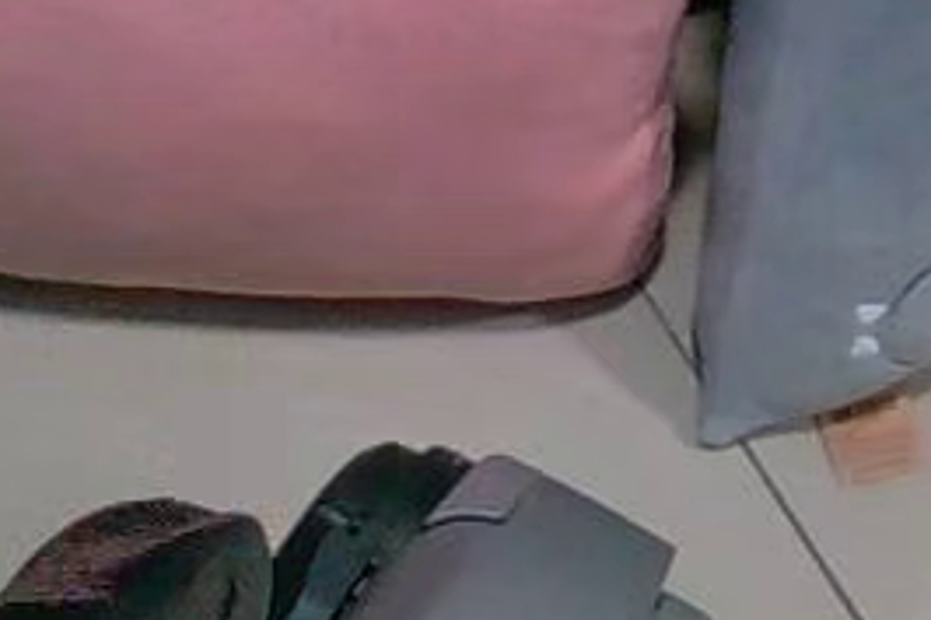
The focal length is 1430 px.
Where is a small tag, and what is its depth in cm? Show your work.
Location: (876, 443)
Edges: (828, 454), (917, 432)
Span in the image = sqrt((917 - 828)**2 + (454 - 432)**2) = 92 px
Actual span ~ 4.3 cm
Distance = focal length * actual span / span in the image = 1430 * 4.3 / 92 = 66.8 cm
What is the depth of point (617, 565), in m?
0.25
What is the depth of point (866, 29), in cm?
46.5
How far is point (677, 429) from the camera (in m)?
0.61
